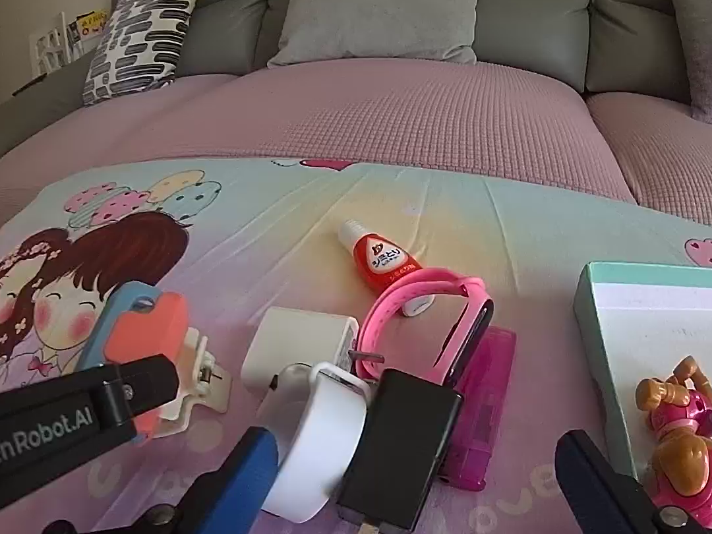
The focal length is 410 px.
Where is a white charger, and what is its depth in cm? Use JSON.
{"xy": [297, 345], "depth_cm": 16.6}
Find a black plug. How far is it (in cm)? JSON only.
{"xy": [402, 447], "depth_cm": 12.4}
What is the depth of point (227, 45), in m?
0.782
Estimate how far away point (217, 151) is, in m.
0.398
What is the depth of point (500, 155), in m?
0.370
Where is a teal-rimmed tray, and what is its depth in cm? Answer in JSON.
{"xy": [594, 328], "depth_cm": 16.8}
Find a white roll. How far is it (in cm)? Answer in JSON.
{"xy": [318, 464], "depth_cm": 11.7}
